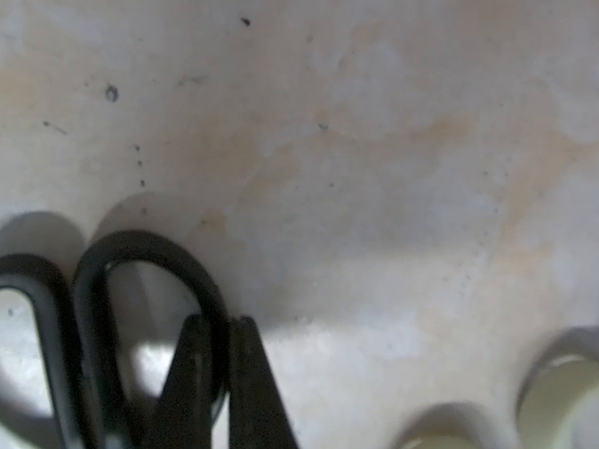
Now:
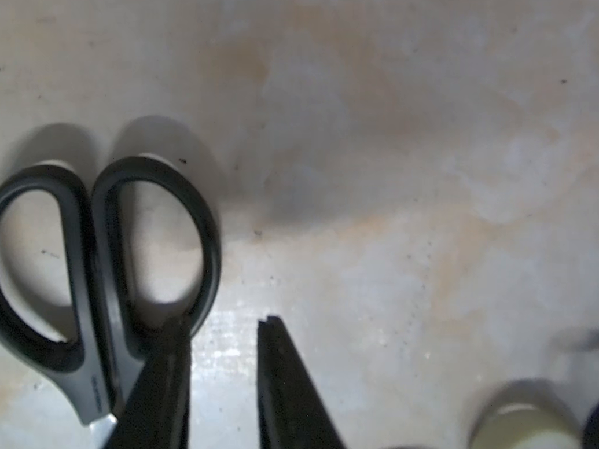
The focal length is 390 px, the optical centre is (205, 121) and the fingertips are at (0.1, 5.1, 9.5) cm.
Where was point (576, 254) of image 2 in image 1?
out of view
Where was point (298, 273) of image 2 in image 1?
[361, 181]
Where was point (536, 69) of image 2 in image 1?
out of view
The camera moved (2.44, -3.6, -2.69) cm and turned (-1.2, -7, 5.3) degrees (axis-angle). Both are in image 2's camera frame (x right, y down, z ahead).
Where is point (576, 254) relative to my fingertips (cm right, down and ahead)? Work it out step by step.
Same point in image 1: out of view, so can't triangulate
Depth ≈ 12.2 cm
Right of the camera ≈ 11.6 cm
Down from the camera ≈ 3.9 cm
Offset = (right, down, depth) − fingertips = (11.6, 3.9, 12.2) − (0.1, 5.1, 9.5) = (11.5, -1.2, 2.7) cm
Would closing now pinch that exact spot? no
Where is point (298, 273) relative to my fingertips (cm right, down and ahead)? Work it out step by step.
Same point in image 1: (361, 181)
Lens distortion: small
Corrected for the turn = (361, 181) rotated by (1.2, 7, -5.3) degrees = (424, 158)
Disparity in x = 424 − 298 = 126 px
Pixels from centre = 424 − 205 = 219 px
Depth = (focal length × move right − pixels from centre × move ahead) / disparity = (390 × 2.44 − 219 × (-2.69)) / 126 = (951.6 − (-589.11)) / 126 = 1540.71 / 126 = 12.2 cm
Right of the camera ≈ 2.9 cm
Down from the camera ≈ 4.4 cm
Offset = (right, down, depth) − fingertips = (2.9, 4.4, 12.2) − (0.1, 5.1, 9.5) = (2.8, -0.7, 2.7) cm
Would closing now pinch that exact spot? no
